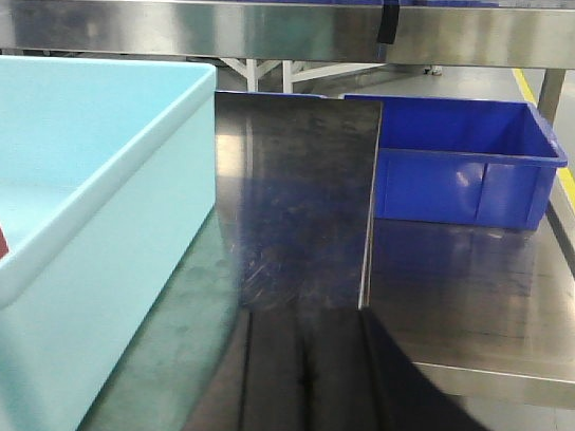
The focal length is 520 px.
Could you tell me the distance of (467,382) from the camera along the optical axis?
762 millimetres

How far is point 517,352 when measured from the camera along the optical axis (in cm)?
81.0

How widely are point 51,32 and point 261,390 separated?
62.8cm

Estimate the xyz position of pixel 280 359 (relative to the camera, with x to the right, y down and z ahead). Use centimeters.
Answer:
(-0.1, 2.6, 9.3)

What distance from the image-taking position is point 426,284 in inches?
38.21

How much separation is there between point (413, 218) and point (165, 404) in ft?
3.17

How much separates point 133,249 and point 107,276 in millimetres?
26

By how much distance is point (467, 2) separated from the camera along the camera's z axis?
539mm

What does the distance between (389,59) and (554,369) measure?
1.767 feet

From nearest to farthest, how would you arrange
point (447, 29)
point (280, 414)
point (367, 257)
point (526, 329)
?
point (280, 414) → point (367, 257) → point (447, 29) → point (526, 329)

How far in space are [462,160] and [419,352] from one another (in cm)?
43.4

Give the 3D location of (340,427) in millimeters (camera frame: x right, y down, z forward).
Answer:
(8, 31, 78)

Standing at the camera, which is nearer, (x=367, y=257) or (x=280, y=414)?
(x=280, y=414)

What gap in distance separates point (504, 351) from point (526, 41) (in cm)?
50.1

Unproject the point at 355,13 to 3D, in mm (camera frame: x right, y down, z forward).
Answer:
(69, -206, 526)

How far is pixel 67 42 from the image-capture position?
23.79 inches

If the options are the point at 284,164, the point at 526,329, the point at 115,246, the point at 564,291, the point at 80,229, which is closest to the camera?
the point at 80,229

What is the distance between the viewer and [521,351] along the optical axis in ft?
2.67

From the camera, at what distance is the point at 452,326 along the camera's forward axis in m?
0.87

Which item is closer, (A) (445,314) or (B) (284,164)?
(B) (284,164)

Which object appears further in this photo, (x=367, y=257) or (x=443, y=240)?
(x=443, y=240)

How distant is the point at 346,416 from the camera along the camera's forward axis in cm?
8.0

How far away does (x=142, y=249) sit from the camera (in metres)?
0.28
